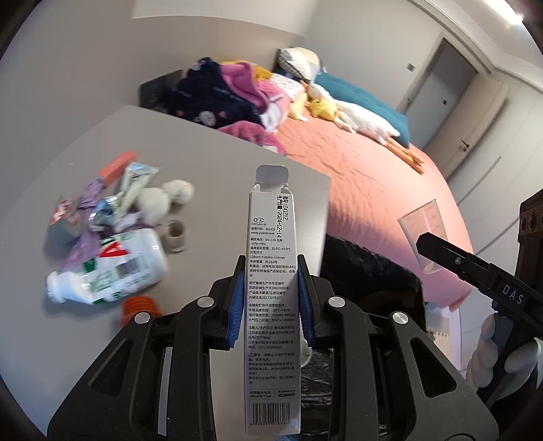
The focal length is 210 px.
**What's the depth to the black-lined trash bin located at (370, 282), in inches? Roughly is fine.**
17

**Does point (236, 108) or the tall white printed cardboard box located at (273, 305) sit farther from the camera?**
point (236, 108)

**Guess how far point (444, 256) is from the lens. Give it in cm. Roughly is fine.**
11

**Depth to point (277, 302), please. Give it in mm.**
93

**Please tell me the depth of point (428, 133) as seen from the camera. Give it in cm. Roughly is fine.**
302

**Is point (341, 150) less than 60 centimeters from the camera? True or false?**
False.

